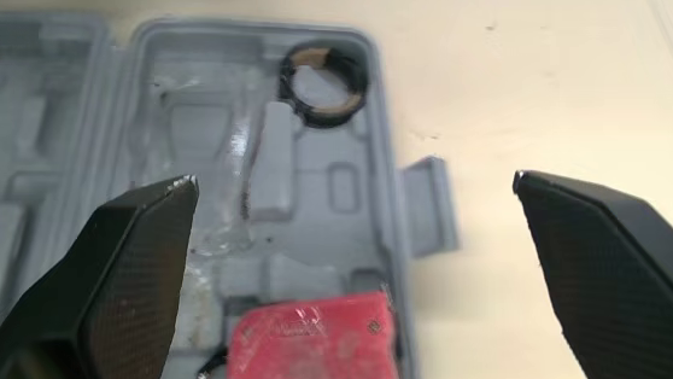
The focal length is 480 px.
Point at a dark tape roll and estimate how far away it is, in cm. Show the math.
Location: (341, 58)
Edge pixels: (280, 83), (368, 83)
Size in the image = 368 − 280 = 88 px
Real size ≈ 4.2 cm
Depth = focal length × real size ÷ size in the image = 480 × 4.2 ÷ 88 = 22.9 cm
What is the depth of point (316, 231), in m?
0.20
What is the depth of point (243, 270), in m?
0.19
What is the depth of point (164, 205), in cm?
8.2
